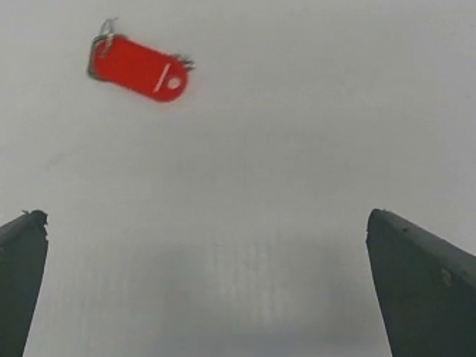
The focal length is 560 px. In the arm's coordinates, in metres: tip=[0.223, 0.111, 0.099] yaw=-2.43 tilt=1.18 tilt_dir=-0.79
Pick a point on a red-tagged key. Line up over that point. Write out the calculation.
Red-tagged key: at (121, 61)
Spot straight below the gripper: (246, 261)
Offset right in the image ≈ -0.056 m
Offset up in the image ≈ 0.094 m
Image right, in the arm's axes = (cos(yaw), sin(yaw)) = (cos(-2.43), sin(-2.43)) = (-0.757, -0.653)
Image up, in the arm's axes = (-sin(yaw), cos(yaw)) = (0.653, -0.757)
Move = offset right * image right + offset up * image up = -0.056 * (-0.757, -0.653) + 0.094 * (0.653, -0.757) = (0.104, -0.035) m
Goal = tip + move = (0.223, 0.111) + (0.104, -0.035) = (0.327, 0.076) m
Distance to move = sqrt(0.104^2 + (-0.035)^2) = 0.110 m
Lined up before moving (within 0.02 m)? 0.110 >= 0.02, so no
